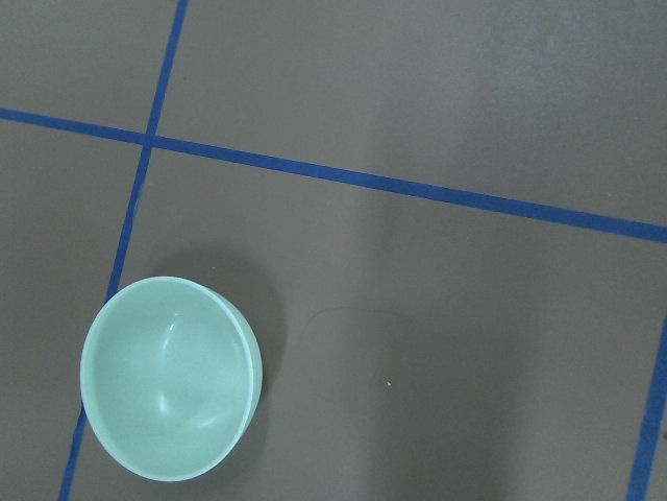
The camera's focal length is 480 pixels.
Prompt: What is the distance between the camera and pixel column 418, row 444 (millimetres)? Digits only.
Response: 328

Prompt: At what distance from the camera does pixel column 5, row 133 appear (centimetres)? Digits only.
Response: 45.3

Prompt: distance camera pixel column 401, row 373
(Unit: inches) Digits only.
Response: 13.2

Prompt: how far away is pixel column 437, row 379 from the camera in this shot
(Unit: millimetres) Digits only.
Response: 328

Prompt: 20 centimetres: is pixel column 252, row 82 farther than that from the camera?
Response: Yes.

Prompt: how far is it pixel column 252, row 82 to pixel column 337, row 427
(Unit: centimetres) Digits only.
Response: 27.2

